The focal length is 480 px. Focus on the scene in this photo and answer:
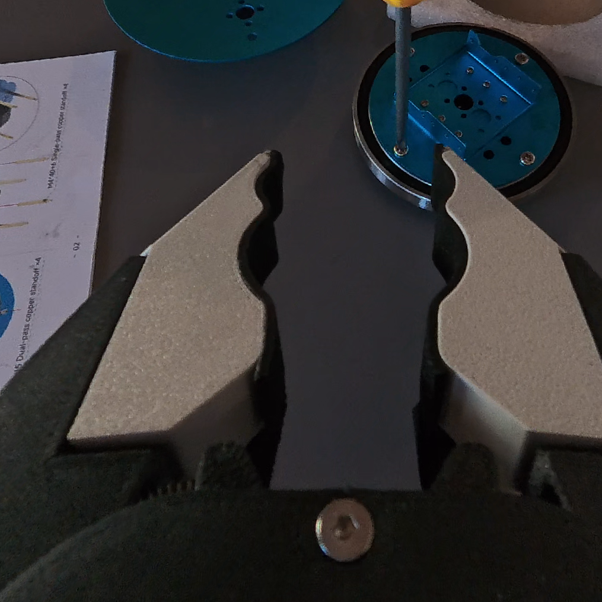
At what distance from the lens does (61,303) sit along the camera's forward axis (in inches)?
8.26

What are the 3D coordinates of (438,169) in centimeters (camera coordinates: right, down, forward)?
(3.6, -3.5, 11.5)

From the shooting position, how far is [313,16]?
0.619ft

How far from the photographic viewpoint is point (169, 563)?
0.06 m

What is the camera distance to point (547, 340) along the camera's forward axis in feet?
0.24

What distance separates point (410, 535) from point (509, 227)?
0.06 m

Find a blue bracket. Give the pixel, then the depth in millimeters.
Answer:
(465, 104), 185 millimeters

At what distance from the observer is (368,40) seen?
0.22 metres

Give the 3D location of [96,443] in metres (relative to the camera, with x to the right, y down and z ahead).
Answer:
(-0.025, 0.017, 0.072)

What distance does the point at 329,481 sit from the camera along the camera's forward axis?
0.18 meters

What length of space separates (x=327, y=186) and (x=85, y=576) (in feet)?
0.56

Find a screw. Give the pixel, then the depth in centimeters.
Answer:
[401,149], 18.0 centimeters

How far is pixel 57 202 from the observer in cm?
22.0

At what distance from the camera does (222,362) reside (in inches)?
3.08
